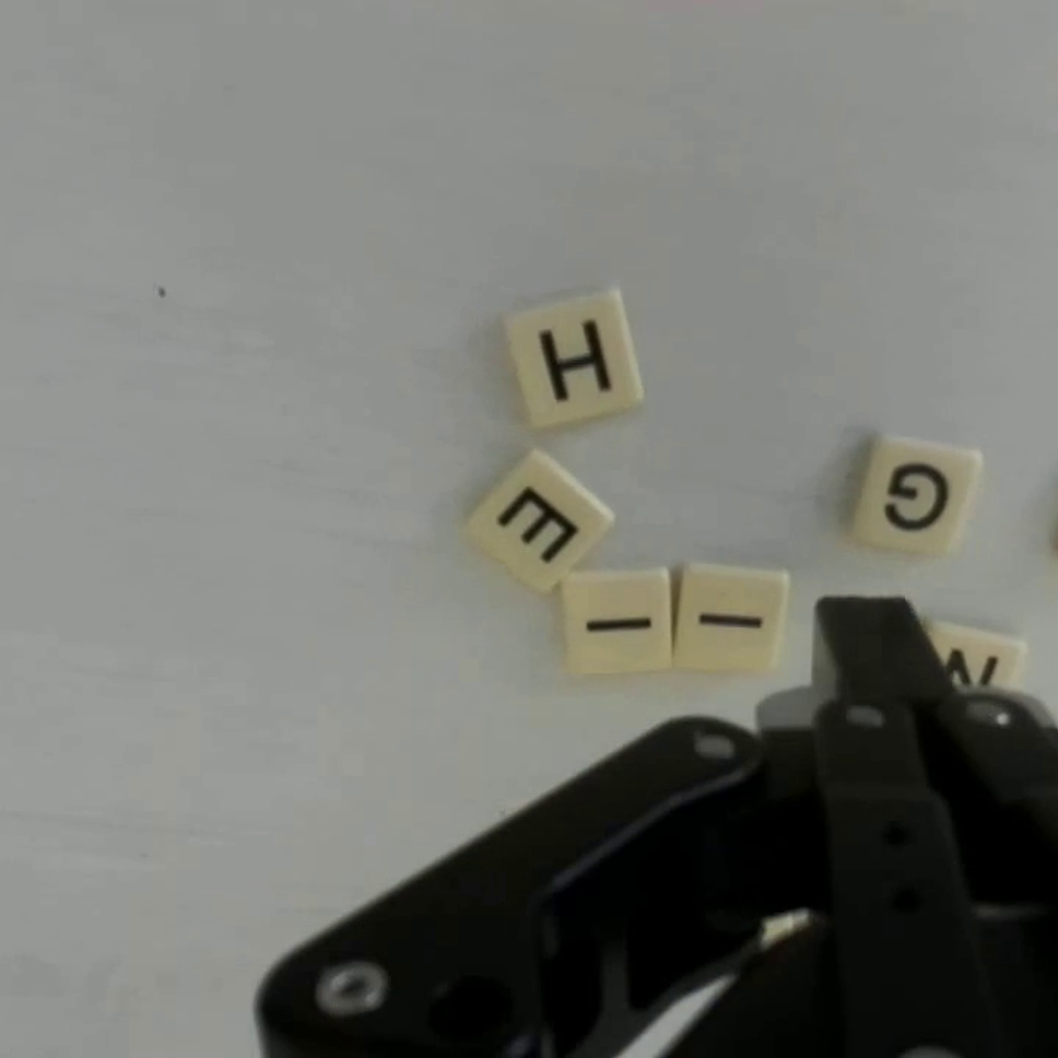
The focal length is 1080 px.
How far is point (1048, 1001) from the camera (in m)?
0.09
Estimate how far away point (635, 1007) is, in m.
0.11
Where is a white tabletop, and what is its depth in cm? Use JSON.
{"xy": [97, 764], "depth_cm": 19.4}
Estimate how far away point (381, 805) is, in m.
0.20
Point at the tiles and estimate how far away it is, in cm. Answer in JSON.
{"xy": [917, 495], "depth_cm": 18.5}
